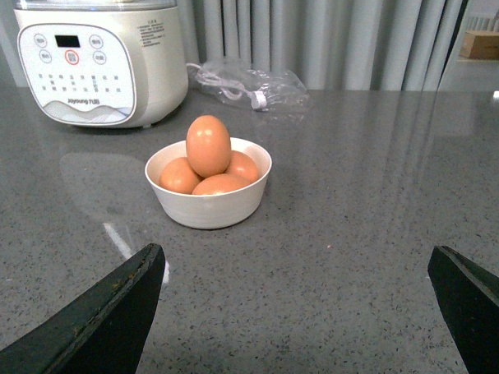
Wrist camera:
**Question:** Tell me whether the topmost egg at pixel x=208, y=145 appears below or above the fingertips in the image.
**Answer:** The topmost egg at pixel x=208, y=145 appears above the fingertips in the image.

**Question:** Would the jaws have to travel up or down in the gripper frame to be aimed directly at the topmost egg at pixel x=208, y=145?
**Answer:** It's down in the gripper's frame.

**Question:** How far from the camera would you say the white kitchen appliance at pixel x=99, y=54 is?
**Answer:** Roughly 41.2 cm from the viewpoint.

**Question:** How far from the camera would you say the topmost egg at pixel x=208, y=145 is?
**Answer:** Roughly 29.4 cm from the viewpoint.

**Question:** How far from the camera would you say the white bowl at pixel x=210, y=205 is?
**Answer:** Roughly 27.1 cm from the viewpoint.

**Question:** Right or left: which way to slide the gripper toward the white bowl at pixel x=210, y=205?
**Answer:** I'd say left.

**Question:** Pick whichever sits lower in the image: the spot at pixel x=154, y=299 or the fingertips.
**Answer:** The spot at pixel x=154, y=299 is lower in the image.

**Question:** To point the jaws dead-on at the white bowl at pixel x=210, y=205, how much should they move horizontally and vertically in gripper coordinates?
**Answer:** Shift 5.3 cm left and 8.3 cm down.

